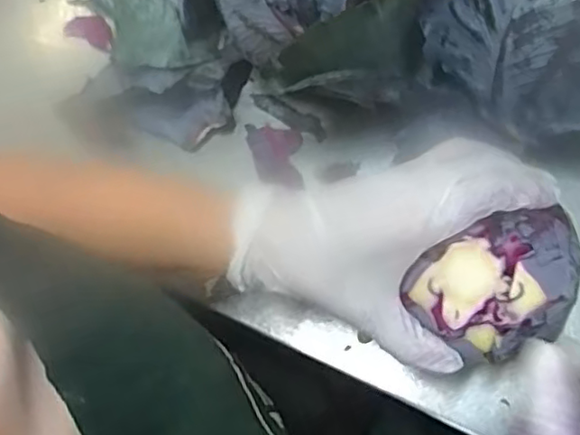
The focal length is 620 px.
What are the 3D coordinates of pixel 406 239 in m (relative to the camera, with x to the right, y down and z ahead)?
(0.057, 0.011, 0.299)

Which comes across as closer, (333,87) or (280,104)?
(333,87)

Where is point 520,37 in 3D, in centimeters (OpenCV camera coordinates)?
(13.8, -10.8, 35.2)

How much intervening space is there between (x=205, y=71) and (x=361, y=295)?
0.233 m

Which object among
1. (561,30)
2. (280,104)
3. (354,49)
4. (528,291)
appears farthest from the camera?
(280,104)

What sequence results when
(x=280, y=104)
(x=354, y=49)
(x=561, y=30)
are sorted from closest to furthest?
(x=561, y=30) < (x=354, y=49) < (x=280, y=104)

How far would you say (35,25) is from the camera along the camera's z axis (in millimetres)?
567

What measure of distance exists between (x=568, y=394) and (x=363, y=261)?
0.114m

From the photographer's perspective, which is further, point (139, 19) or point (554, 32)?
point (139, 19)

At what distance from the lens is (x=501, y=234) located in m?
0.304

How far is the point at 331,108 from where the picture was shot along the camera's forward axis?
479 millimetres

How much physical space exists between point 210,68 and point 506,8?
22.2cm

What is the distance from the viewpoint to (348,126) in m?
0.480

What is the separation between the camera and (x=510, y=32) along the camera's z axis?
0.353 meters

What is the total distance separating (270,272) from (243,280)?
0.015 m

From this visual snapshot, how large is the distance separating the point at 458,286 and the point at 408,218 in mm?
47

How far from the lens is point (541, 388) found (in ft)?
0.889

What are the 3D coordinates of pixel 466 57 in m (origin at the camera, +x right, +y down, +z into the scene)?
(0.116, -0.106, 0.393)

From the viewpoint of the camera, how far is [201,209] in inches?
13.01

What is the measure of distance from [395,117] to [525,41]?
0.134 m

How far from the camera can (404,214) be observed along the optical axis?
297 mm

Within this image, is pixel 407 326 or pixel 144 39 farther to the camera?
pixel 144 39

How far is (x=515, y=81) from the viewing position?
37.2cm
